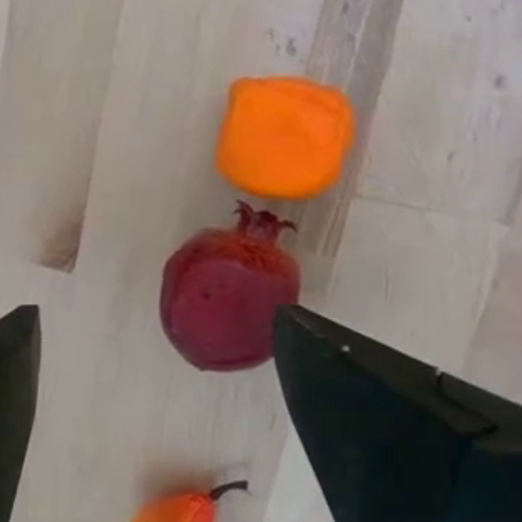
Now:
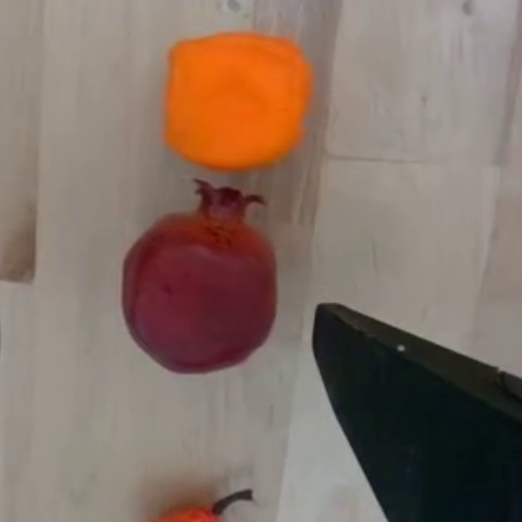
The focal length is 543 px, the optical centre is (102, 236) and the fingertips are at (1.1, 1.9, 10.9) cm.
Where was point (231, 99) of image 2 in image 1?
[281, 137]
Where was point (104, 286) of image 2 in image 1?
[139, 284]
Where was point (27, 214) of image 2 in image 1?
[76, 210]
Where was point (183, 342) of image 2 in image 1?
[211, 343]
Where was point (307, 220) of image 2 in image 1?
[330, 248]
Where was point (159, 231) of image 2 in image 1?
[200, 243]
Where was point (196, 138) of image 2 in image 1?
[245, 165]
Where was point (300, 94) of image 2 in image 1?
[342, 141]
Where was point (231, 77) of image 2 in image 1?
[284, 118]
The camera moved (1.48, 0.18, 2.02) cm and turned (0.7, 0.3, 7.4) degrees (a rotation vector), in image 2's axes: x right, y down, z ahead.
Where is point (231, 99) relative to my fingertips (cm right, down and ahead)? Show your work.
In image 1: (281, 137)
Lens distortion: small
Corrected for the turn = (281, 137) rotated by (-0.7, -0.3, -7.4) degrees = (264, 122)
Shift in x = 264 - 231 = 33 px
Pixels from centre = 264 - 102 = 162 px
Depth = (focal length × move right - pixels from centre × move ahead) / shift = (543 × 1.48 - 162 × 2.02) / 33 = (803.64 - 327.24) / 33 = 476.4 / 33 = 14.4 cm
Right of the camera = (x - centre x) × depth / focal length = (231 - 102) × 14.4 / 543 = 3.4 cm
Down from the camera = (y - centre y) × depth / focal length = (99 - 236) × 14.4 / 543 = -3.6 cm
From the fingertips = (right, down, depth) - fingertips = (3.4, -3.6, 14.4) - (1.1, 1.9, 10.9) = (2.3, -5.5, 3.5) cm
Is that point where the fingertips would close? no
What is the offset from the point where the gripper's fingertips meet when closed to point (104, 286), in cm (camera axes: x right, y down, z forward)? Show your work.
In image 1: (139, 284)
Lens distortion: small
Corrected for the turn = (139, 284) rotated by (-0.7, -0.3, -7.4) degrees = (142, 286)
Shift in x = 142 - 104 = 38 px
Pixels from centre = 142 - 102 = 40 px
Depth = (focal length × move right - pixels from centre × move ahead) / shift = (543 × 1.48 - 40 × 2.02) / 38 = (803.64 - 80.8) / 38 = 722.84 / 38 = 19.0 cm
Right of the camera = (x - centre x) × depth / focal length = (104 - 102) × 19.0 / 543 = 0.1 cm
Down from the camera = (y - centre y) × depth / focal length = (286 - 236) × 19.0 / 543 = 1.7 cm
From the fingertips = (right, down, depth) - fingertips = (0.1, 1.7, 19.0) - (1.1, 1.9, 10.9) = (-1.0, -0.2, 8.1) cm
Is that point where the fingertips would close? no
